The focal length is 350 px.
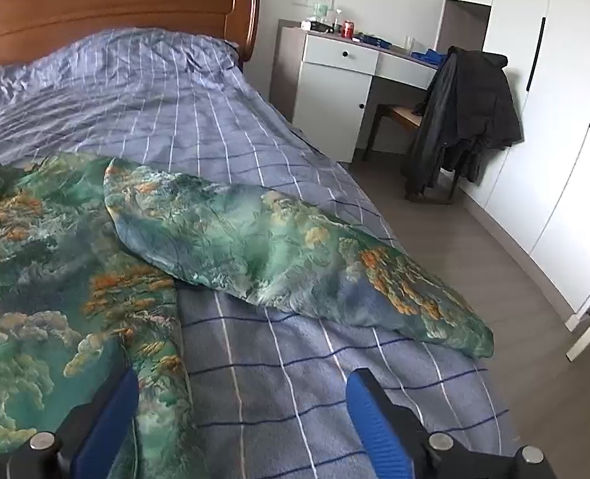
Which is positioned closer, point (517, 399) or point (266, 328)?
point (266, 328)

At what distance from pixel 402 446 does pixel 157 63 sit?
4.996 ft

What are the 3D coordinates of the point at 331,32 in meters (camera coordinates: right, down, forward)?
(0.246, -1.173, 1.710)

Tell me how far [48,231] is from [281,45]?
184.1cm

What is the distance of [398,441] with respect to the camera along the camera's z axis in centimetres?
7.3

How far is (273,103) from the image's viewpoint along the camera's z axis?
1.960 m

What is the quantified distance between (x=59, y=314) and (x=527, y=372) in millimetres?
1453

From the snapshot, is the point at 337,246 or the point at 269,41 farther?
the point at 269,41

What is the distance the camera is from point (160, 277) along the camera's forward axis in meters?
0.317

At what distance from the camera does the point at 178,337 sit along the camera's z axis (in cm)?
25.9

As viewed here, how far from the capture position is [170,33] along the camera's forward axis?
4.553 ft

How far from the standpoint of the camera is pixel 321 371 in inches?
11.26

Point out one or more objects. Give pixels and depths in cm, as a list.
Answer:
- blue checked bed cover (304,422): 24.3 cm
- dark coat (461,124): 155.1 cm
- wooden headboard (101,11): 131.1 cm
- green jacket (22,281): 25.7 cm
- desk (338,73): 163.3 cm

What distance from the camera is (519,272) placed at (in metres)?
1.621

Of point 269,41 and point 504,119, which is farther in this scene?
point 269,41

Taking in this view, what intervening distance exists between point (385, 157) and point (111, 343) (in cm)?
241.0

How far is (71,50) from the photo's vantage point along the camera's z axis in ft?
3.898

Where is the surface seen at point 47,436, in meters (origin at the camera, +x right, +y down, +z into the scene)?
(-0.057, 0.046, 0.056)
